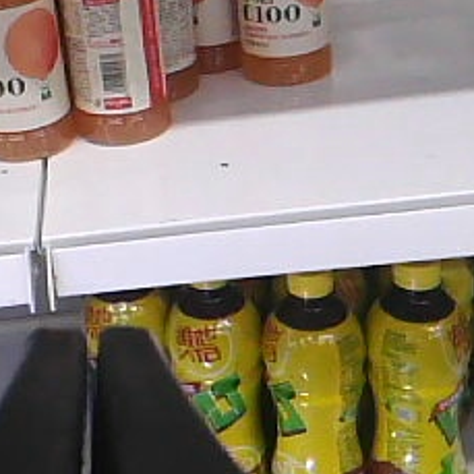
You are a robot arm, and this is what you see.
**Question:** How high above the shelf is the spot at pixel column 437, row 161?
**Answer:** Its height is 0 mm.

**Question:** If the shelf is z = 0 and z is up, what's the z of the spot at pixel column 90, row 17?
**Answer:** Its height is 89 mm.

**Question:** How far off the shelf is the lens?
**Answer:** It's 299 mm up.

